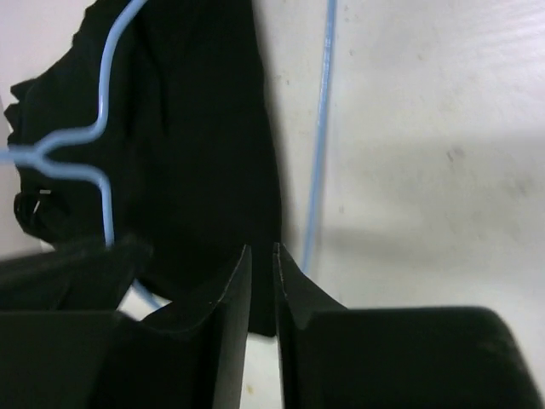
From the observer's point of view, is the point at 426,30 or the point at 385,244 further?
the point at 385,244

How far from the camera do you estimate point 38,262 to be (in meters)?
0.14

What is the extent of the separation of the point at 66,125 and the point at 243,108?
0.23 meters

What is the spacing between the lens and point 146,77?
0.24 meters

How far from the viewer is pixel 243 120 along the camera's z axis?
0.699 feet

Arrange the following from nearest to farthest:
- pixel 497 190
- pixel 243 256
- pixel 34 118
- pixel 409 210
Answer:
1. pixel 243 256
2. pixel 497 190
3. pixel 409 210
4. pixel 34 118

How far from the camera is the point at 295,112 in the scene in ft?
0.69

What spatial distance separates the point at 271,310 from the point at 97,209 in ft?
0.77

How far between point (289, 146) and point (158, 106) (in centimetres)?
10.2

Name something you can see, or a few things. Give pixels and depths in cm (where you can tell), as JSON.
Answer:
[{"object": "hanger", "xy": [324, 129]}, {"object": "trousers", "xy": [196, 145], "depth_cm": 23.6}]

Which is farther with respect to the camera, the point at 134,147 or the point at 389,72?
the point at 134,147

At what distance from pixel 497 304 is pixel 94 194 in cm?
35.9

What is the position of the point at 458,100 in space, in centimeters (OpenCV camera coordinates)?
(8.5, -4.7, 15.4)

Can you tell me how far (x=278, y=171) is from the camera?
228 mm

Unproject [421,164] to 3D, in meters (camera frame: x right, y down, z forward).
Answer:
(0.074, -0.019, 0.171)

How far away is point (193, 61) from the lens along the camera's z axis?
8.64 inches

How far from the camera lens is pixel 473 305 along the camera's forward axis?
0.17m

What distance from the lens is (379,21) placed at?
0.17 metres
